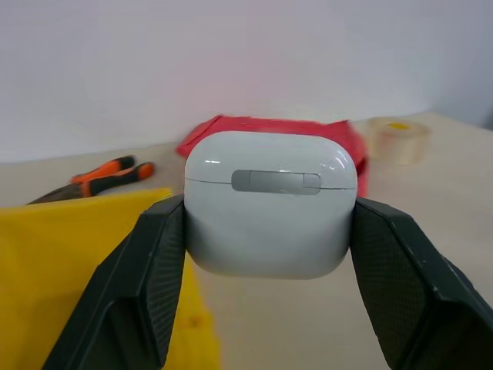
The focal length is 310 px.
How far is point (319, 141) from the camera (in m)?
0.090
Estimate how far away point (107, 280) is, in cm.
6.1
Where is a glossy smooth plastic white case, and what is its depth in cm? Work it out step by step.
Location: (271, 196)
Edges: (184, 200), (352, 209)
Apparent size = √((352 − 184)² + (209 − 200)²) = 168 px
Physical size ≈ 5.0 cm
Distance = focal length × physical size ÷ apparent size = 310 × 5.0 ÷ 168 = 9.2 cm
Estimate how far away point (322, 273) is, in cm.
9.2
